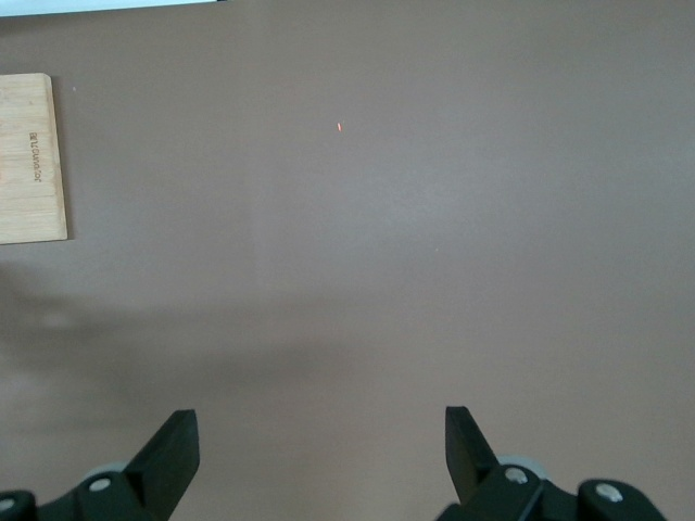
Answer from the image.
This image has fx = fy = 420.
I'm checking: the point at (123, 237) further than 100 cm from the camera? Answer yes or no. No.
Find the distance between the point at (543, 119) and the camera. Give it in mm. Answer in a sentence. Relative to the camera, the point at (543, 119) sits at a depth of 612 mm.
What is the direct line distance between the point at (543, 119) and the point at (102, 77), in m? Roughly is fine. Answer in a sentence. The real-world distance between the point at (543, 119) and the point at (102, 77) is approximately 0.65 m.
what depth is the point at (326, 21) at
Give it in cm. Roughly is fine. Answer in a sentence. Along the camera's viewing axis, the point at (326, 21) is 60 cm out.
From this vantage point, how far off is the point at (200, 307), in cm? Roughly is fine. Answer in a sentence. In camera coordinates, the point at (200, 307) has a depth of 63 cm.
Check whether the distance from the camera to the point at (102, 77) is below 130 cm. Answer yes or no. Yes.
